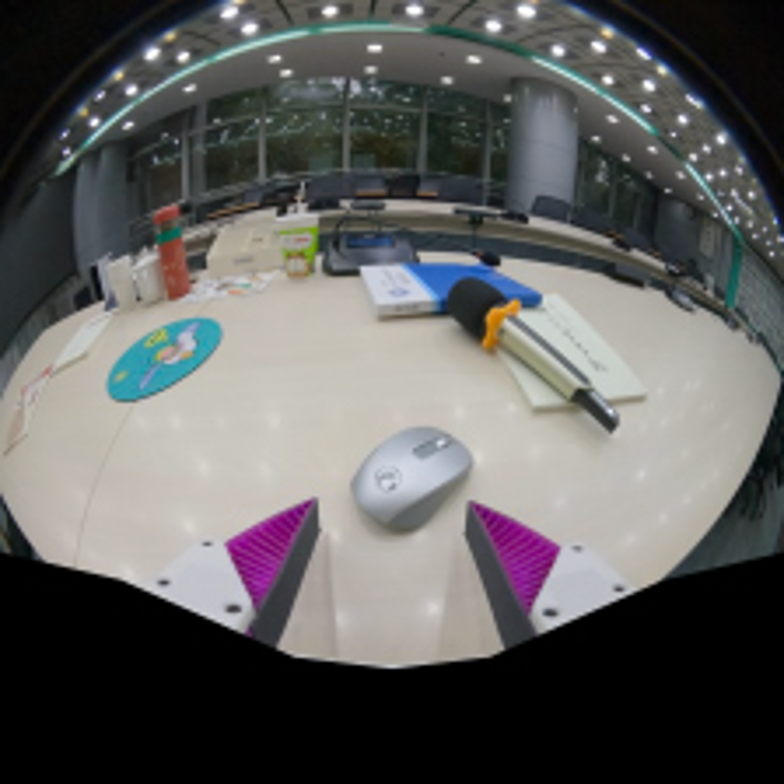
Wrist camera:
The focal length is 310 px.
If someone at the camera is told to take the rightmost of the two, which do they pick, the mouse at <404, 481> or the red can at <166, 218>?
the mouse
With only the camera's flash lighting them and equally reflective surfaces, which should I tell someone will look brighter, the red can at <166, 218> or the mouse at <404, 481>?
the mouse
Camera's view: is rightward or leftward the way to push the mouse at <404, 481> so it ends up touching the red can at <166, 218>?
leftward
